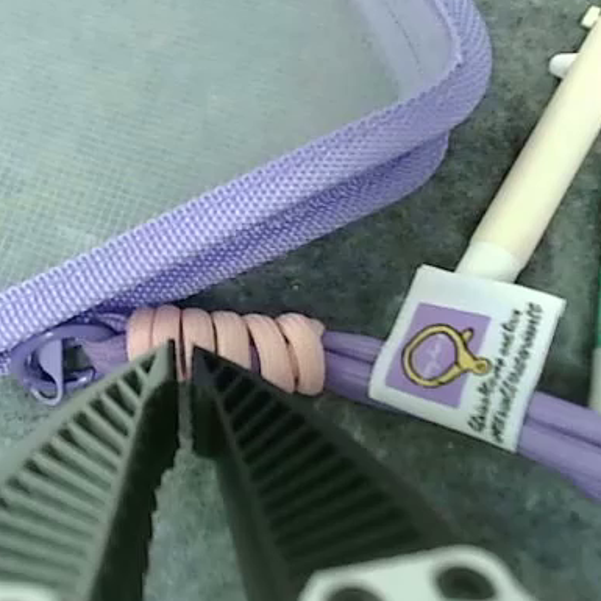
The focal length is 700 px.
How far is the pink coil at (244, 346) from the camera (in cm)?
14.3
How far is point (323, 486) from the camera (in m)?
0.094
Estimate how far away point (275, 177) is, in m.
0.142
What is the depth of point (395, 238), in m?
0.161
